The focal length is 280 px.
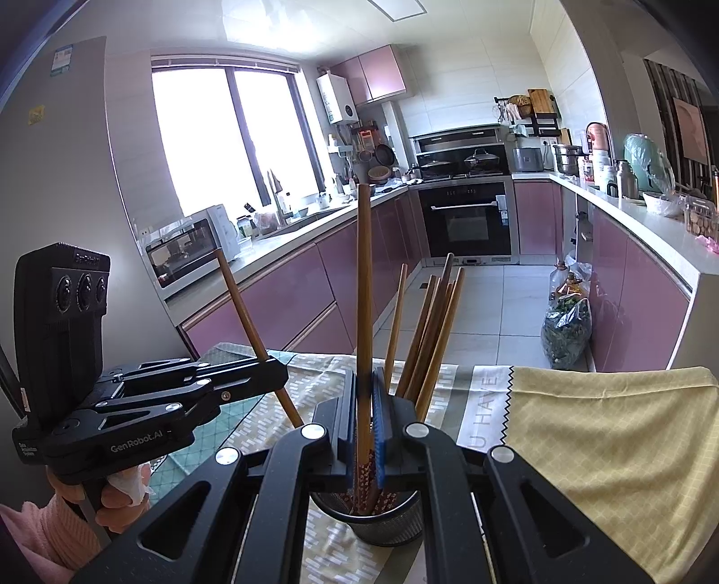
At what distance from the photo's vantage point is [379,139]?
2493 millimetres

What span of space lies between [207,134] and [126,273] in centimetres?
137.6

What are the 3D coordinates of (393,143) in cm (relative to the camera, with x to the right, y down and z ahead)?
(33.9, -174.5, 246.6)

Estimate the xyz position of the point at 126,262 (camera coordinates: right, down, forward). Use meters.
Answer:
(-0.562, -0.119, 0.477)

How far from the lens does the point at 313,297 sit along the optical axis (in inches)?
48.35

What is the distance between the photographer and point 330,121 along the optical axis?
6.924 ft

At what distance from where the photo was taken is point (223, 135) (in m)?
1.393

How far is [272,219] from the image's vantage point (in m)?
1.577

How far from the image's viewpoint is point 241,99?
145.7 cm

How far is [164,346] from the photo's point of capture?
0.574 meters

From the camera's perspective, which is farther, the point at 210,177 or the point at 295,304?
the point at 210,177

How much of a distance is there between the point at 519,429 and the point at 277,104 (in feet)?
8.499

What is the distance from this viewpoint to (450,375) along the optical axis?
33.8 cm

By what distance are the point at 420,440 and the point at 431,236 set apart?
248.3 centimetres

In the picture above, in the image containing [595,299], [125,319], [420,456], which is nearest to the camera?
[420,456]

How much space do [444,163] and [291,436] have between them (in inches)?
101.33

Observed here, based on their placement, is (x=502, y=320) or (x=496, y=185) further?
(x=496, y=185)

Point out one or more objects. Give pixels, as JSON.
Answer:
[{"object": "yellow cloth", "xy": [607, 440]}, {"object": "dark mesh utensil cup", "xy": [387, 521]}]
